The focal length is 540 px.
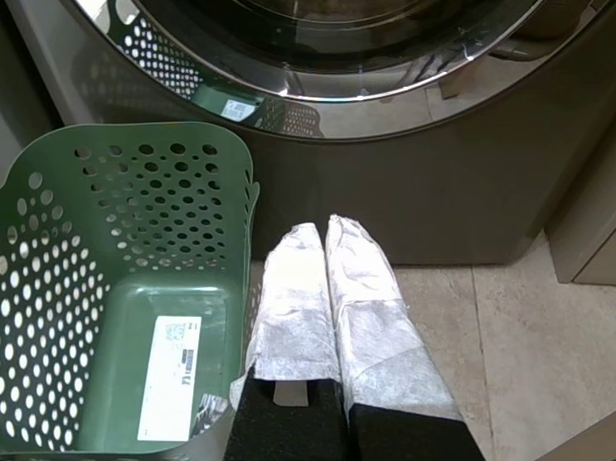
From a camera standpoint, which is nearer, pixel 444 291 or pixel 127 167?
pixel 127 167

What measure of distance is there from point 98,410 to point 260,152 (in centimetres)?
42.4

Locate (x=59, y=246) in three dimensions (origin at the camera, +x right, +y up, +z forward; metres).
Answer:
(-0.320, -0.020, 0.673)

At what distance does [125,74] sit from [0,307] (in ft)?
0.931

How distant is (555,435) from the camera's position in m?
0.730

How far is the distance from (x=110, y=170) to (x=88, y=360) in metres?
0.278

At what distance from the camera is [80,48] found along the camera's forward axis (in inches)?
22.24

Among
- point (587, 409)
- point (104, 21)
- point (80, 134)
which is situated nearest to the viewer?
point (104, 21)

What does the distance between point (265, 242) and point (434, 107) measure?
35.0 centimetres

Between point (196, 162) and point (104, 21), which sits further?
point (196, 162)

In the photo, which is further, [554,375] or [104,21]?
[554,375]

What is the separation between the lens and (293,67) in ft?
1.863

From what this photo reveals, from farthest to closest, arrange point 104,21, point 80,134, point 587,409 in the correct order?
point 587,409 > point 80,134 > point 104,21

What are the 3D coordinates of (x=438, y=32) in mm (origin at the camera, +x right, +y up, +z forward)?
(132, 201, 562)

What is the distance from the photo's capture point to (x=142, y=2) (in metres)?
0.502

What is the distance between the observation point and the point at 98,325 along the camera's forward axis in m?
0.779

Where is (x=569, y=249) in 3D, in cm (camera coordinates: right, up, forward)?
(39.5, -2.9, 83.2)

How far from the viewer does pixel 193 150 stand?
0.657 metres

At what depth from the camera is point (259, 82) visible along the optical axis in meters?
0.565

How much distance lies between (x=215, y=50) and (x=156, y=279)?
41.5cm

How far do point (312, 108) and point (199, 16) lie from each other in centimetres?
14.8

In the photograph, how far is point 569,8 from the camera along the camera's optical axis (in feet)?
1.632

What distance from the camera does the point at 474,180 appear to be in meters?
0.694
